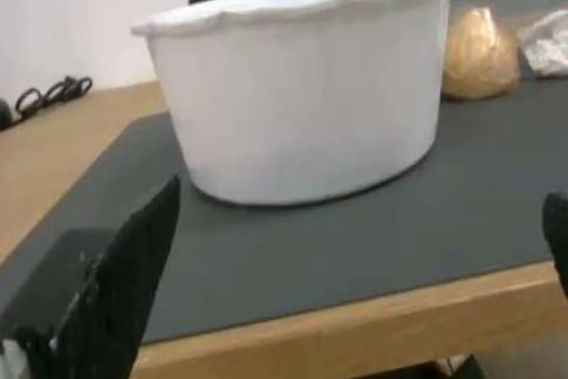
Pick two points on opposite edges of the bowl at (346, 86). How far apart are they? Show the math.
Real size ≈ 17.6 cm
Endpoints: (170, 113), (441, 72)
Apparent size = √((441 − 170)² + (113 − 72)²) = 274 px
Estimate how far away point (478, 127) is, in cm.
36.0
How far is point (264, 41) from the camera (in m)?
0.243
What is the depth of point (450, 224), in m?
0.249
